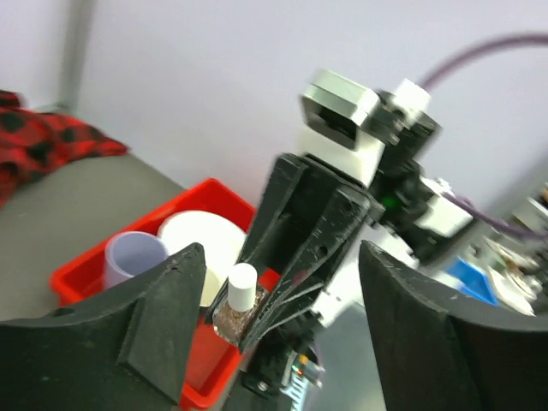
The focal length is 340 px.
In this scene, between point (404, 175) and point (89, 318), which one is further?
point (404, 175)

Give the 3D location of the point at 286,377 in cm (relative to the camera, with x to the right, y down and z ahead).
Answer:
(1.5, 31.1, 60.5)

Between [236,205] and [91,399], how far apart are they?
2.445ft

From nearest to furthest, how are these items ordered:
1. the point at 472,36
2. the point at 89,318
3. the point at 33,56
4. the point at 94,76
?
the point at 89,318, the point at 472,36, the point at 33,56, the point at 94,76

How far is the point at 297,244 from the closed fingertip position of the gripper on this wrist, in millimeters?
106

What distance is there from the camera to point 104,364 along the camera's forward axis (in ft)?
0.219

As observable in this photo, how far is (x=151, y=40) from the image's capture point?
74.9cm

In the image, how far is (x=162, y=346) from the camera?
9.7 centimetres

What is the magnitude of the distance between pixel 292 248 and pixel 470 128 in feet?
1.846

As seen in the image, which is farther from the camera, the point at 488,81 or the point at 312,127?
the point at 488,81

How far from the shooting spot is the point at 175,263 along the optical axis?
4.46 inches

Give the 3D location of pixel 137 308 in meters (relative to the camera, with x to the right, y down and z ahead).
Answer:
(-0.035, 0.025, 0.082)

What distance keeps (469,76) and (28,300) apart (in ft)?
2.719

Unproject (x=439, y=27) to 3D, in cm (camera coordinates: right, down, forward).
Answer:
(28.7, -31.8, 59.0)

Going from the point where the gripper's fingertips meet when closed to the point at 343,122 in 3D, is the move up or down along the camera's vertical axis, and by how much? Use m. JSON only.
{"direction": "up", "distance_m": 0.069}

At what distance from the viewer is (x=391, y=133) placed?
7.77 inches

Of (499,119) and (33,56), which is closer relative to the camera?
(499,119)

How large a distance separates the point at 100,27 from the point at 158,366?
0.904 m

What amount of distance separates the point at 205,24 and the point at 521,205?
75.4cm

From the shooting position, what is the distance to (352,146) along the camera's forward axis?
21.9 centimetres

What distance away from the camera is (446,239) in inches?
20.30

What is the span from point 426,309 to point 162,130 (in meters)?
0.864

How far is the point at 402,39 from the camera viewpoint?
61.4 cm

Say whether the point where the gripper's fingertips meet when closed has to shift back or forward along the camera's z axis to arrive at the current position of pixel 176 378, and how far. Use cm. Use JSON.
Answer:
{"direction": "back", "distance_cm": 4.0}

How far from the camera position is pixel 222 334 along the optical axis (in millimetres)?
206

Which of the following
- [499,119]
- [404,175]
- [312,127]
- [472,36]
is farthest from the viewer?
[499,119]

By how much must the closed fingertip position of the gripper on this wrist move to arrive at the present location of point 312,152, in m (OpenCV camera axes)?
(0.023, -0.057, 0.091)
